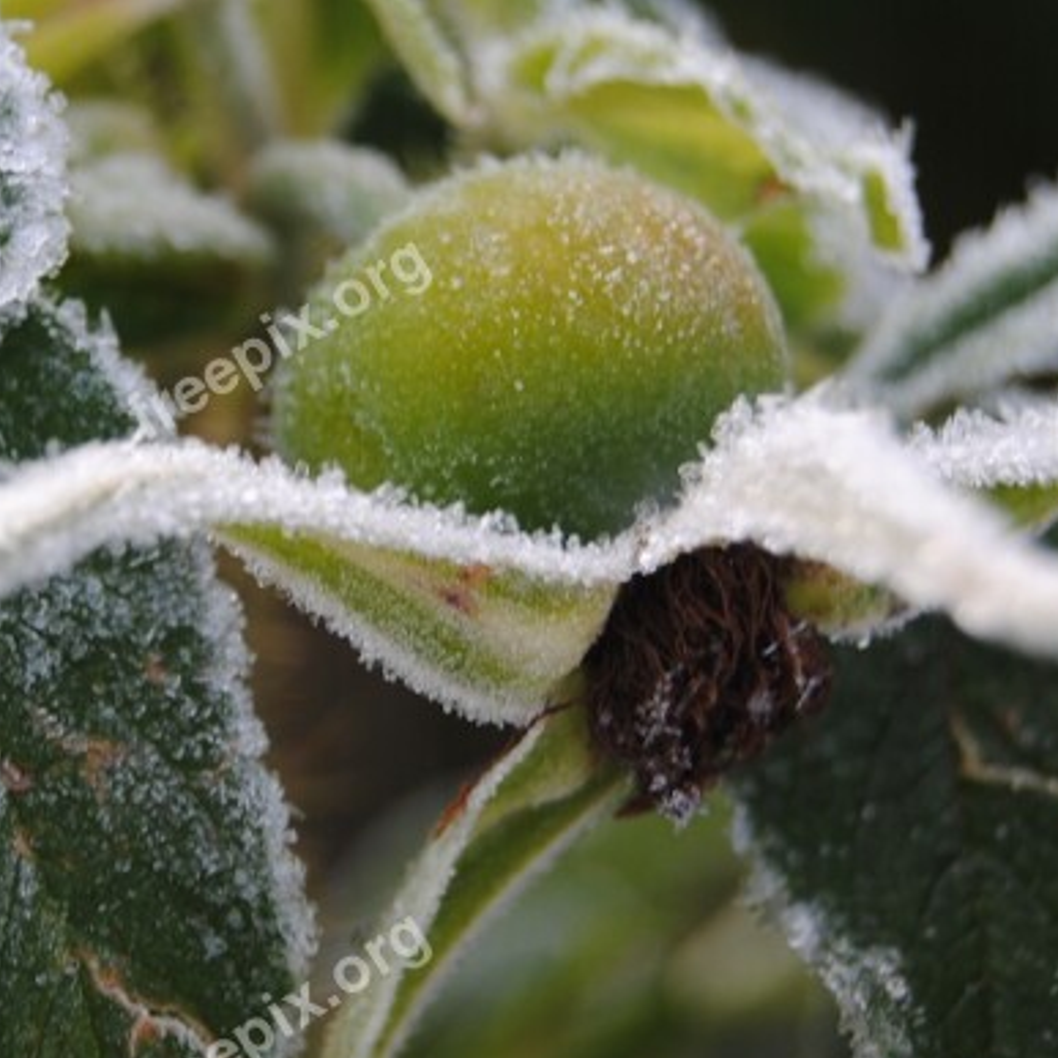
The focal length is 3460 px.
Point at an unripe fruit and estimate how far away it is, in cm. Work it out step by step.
Pixel: (531, 345)
Edge pixels: (280, 395), (772, 302)
Apparent size = √((772 − 280)² + (395 − 302)²) = 501 px
Real size ≈ 2.0 cm
Depth = focal length × real size ÷ apparent size = 3460 × 2.0 ÷ 501 = 13.8 cm
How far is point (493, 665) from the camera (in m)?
0.13
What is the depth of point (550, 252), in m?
0.14
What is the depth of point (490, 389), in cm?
13.7
